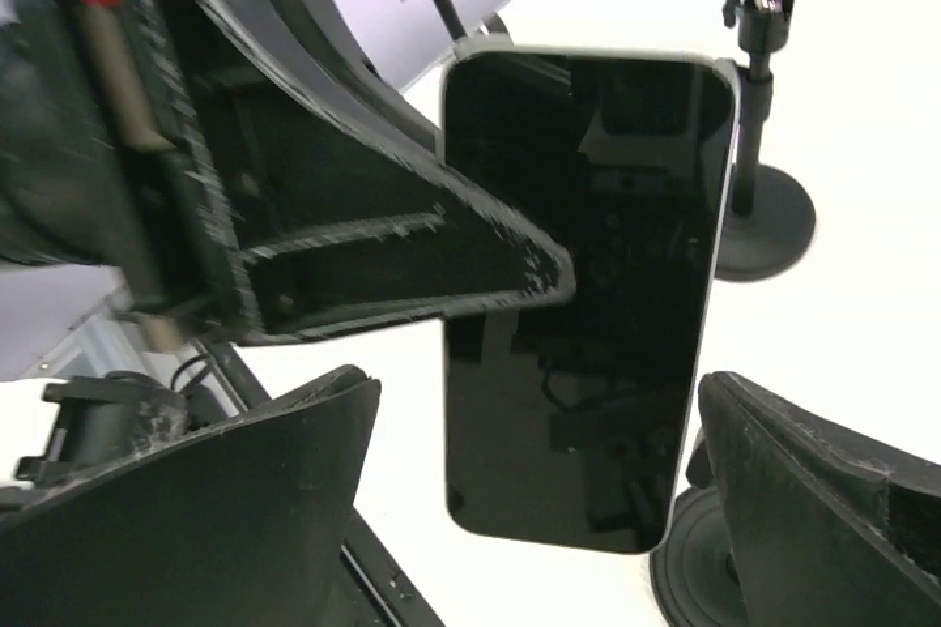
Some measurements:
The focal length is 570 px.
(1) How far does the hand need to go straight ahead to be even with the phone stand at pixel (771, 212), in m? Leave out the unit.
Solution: 0.267
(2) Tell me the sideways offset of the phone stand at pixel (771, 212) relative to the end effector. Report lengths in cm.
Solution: 18.2 to the right
